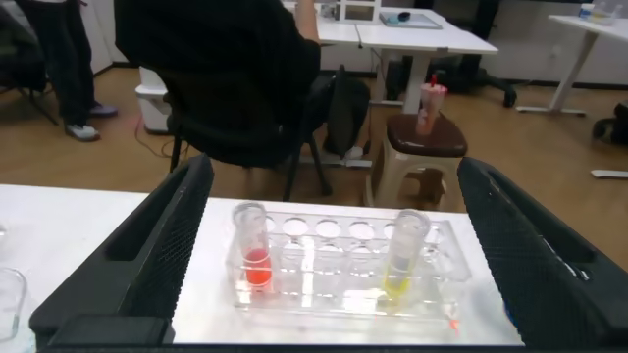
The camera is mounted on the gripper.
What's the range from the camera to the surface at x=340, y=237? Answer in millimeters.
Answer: 418 millimeters
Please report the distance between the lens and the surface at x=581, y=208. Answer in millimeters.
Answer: 1622 millimeters
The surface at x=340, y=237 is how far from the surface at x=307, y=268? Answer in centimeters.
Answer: 6.1 centimeters
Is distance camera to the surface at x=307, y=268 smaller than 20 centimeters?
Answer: no
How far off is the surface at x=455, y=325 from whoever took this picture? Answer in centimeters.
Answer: 33.7 centimeters
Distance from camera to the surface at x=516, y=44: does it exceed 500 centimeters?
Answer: no
